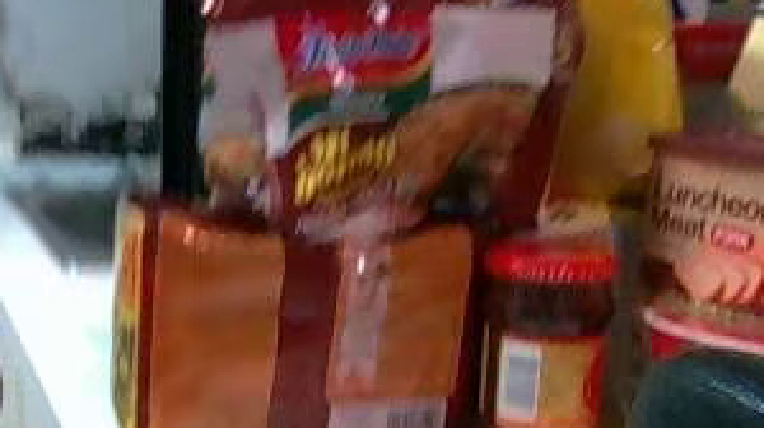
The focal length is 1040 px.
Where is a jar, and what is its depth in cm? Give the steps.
Location: (546, 284)
Opposite edges: (482, 350), (604, 360)
Size in pixels = sqrt((604 - 482)^2 + (360 - 350)^2) = 122 px
Real size: about 5.7 cm
Depth = focal length * real size / size in pixels = 1040 * 5.7 / 122 = 48.6 cm
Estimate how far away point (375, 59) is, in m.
0.48
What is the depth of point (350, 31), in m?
0.47
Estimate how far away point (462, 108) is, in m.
0.48
